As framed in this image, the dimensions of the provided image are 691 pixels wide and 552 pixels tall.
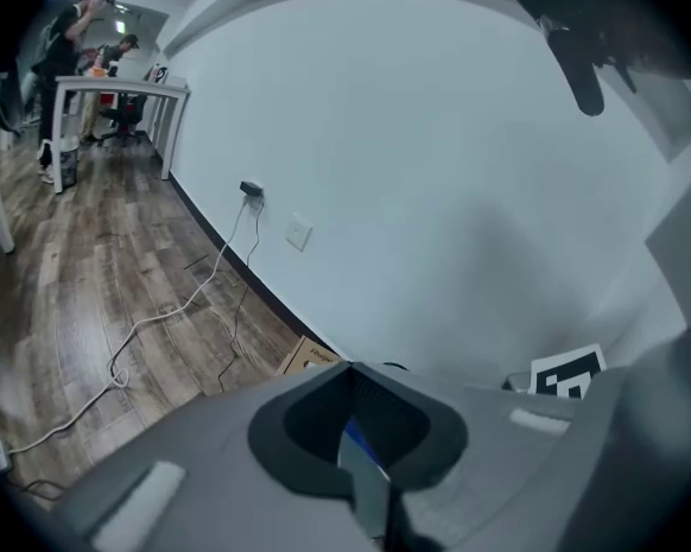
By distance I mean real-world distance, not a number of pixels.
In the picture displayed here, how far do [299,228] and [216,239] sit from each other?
0.559 metres

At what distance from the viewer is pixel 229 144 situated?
23.09 inches

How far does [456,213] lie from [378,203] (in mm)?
188

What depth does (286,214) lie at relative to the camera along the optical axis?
552 mm

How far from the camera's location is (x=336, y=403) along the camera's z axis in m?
0.089

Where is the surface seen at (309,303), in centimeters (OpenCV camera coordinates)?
(-12.7, 9.6, 61.8)

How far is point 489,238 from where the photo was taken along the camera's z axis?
1.090ft

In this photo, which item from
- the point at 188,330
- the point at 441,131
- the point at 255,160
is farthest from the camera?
the point at 255,160

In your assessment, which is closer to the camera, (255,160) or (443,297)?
(443,297)

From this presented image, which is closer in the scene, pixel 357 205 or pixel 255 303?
pixel 357 205

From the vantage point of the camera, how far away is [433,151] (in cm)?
33.0

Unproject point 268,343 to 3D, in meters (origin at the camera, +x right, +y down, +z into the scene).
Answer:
(-0.280, 0.249, 0.607)

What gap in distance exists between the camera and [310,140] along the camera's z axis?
17.54 inches

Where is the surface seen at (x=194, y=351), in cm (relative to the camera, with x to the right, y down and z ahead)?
(-46.8, 23.7, 43.7)

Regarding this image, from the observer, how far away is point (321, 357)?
1.426 feet

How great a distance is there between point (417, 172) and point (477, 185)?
5.52 inches

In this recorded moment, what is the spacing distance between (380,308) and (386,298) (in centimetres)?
3.6

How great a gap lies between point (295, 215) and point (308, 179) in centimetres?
11.7

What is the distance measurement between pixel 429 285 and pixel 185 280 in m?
0.865

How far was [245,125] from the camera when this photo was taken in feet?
1.731

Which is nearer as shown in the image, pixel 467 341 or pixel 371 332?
pixel 467 341

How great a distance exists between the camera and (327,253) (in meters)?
0.529

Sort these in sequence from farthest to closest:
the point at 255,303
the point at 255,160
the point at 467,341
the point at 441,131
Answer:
the point at 255,303
the point at 255,160
the point at 467,341
the point at 441,131
